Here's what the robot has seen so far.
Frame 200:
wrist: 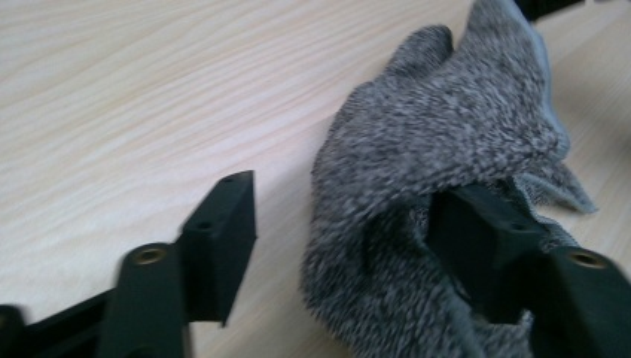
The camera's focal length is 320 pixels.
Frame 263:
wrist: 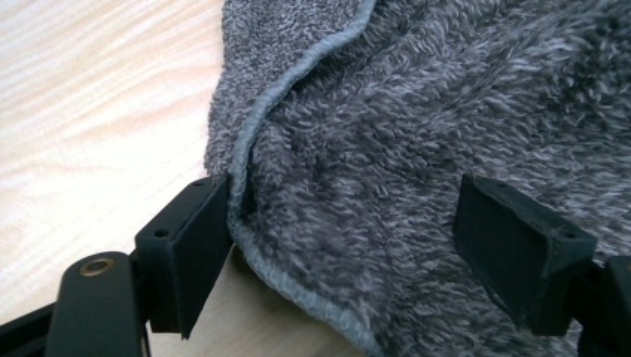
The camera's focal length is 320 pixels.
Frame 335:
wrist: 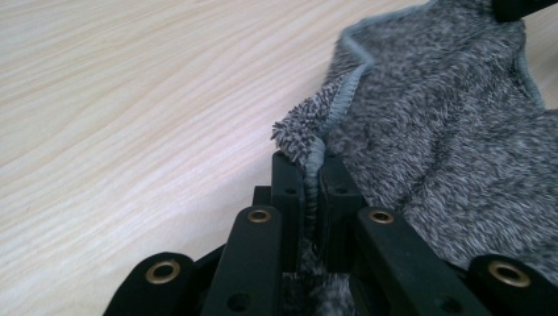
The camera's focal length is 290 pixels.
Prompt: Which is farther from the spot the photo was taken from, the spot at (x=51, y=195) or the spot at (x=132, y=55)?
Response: the spot at (x=132, y=55)

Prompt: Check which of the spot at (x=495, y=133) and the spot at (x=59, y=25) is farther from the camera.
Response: the spot at (x=59, y=25)

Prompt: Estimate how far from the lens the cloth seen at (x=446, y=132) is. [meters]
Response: 0.182 m

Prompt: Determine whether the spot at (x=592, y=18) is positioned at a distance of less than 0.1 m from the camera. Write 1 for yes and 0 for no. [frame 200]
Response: 0

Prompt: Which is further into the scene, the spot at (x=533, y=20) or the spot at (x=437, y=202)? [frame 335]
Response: the spot at (x=533, y=20)

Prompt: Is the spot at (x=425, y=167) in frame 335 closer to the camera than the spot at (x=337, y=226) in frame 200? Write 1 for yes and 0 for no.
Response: 0

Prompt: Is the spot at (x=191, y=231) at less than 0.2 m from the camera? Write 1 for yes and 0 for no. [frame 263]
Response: 1

